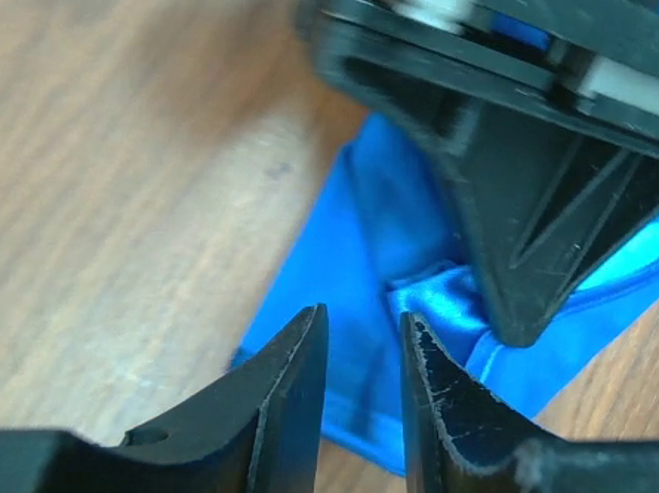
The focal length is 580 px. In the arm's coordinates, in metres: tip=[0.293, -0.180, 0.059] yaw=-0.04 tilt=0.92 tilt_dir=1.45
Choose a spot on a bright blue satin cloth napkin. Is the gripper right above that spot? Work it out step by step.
Bright blue satin cloth napkin: at (376, 253)
Spot straight below the gripper: (354, 312)
Offset right in the image ≈ 0.007 m
Offset up in the image ≈ 0.019 m
Image right, in the arm's axes = (cos(yaw), sin(yaw)) = (cos(-0.04), sin(-0.04)) = (0.999, -0.040)
Image up, in the arm's axes = (-sin(yaw), cos(yaw)) = (0.040, 0.999)
Move = offset right · image right + offset up · image up = 0.007 · (0.999, -0.040) + 0.019 · (0.040, 0.999) = (0.008, 0.019) m
New position = tip + move = (0.293, -0.180) + (0.008, 0.019) = (0.301, -0.161) m
Distance to move = √(0.008² + 0.019²) = 0.021 m
Lined up (within 0.02 m)? 0.021 ≥ 0.02, so no
